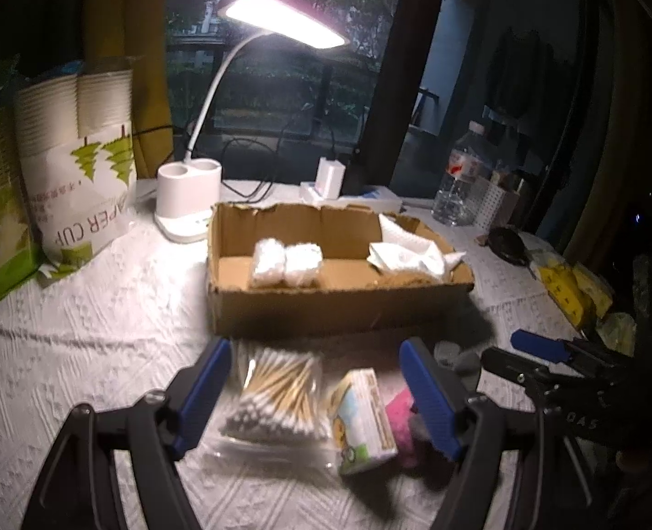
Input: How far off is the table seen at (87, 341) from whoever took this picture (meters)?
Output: 0.168
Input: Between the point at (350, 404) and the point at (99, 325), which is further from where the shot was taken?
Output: point at (99, 325)
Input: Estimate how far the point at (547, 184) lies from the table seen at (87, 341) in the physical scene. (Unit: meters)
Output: 1.357
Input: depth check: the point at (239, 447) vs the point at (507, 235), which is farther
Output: point at (507, 235)
